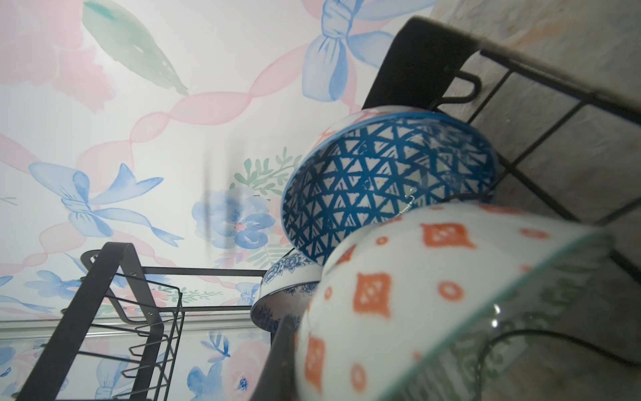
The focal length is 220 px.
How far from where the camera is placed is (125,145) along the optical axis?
0.896 feet

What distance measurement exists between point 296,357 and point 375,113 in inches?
3.65

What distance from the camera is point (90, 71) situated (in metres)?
0.218

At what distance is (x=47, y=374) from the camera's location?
131 millimetres

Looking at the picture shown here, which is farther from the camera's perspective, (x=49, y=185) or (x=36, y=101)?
(x=49, y=185)

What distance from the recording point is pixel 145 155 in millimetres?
284

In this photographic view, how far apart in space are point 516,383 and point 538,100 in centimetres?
13.6

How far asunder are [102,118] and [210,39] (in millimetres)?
152

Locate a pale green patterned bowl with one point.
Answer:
[416,295]

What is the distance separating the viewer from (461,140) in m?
0.106

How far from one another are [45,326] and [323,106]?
784 mm

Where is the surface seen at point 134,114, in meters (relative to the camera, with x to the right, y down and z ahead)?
(-0.188, -0.090, 0.249)

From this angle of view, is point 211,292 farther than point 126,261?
Yes

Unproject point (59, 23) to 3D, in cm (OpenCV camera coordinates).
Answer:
(-20.9, -14.4, 19.2)

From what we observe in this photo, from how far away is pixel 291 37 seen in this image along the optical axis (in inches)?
8.48

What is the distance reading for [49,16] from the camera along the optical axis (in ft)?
0.618

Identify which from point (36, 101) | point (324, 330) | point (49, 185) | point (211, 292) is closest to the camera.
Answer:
point (324, 330)

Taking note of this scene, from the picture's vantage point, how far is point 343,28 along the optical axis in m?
0.214
